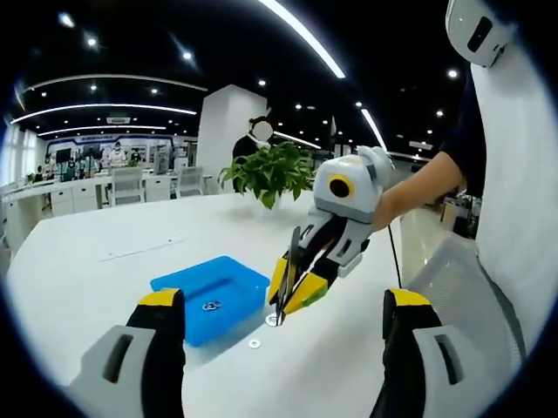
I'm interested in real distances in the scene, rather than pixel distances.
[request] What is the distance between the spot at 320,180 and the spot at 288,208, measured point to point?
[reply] approx. 0.85 metres
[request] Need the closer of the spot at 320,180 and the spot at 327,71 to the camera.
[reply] the spot at 320,180
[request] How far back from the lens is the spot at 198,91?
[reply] approx. 3.21 metres
